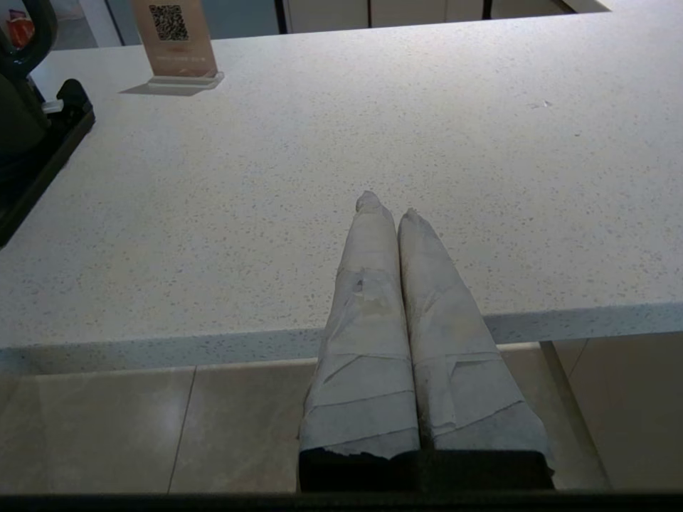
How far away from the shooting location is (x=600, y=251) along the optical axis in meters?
0.341

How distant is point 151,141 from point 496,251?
396mm

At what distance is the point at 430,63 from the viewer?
1.991 ft

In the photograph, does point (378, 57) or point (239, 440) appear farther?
point (239, 440)

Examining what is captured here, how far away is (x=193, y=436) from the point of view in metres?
1.148

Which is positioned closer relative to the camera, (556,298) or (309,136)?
(556,298)

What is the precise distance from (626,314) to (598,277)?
31 millimetres

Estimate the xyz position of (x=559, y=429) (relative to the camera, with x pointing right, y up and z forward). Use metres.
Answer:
(0.530, -0.423, 1.086)

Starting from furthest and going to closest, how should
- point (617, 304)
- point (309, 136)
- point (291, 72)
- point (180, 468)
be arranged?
1. point (180, 468)
2. point (291, 72)
3. point (309, 136)
4. point (617, 304)

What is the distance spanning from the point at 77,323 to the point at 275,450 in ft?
2.868

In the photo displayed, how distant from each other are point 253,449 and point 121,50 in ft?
2.919

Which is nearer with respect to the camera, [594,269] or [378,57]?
[594,269]

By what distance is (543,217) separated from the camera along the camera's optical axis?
14.69 inches

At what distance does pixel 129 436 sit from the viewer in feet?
3.824

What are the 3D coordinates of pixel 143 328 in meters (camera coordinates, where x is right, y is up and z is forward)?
(-0.141, -0.052, 0.330)

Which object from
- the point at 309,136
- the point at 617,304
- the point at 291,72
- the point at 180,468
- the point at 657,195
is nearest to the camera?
the point at 617,304

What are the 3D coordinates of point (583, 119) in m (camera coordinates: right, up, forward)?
(0.256, 0.144, 0.475)

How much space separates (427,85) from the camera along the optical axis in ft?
1.837

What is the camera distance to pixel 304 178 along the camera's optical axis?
0.442 meters

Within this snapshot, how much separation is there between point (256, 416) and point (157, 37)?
2.942 feet

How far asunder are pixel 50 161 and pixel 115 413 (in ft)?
3.078

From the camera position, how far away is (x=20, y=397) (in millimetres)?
1273

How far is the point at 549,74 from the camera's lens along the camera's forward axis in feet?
1.825
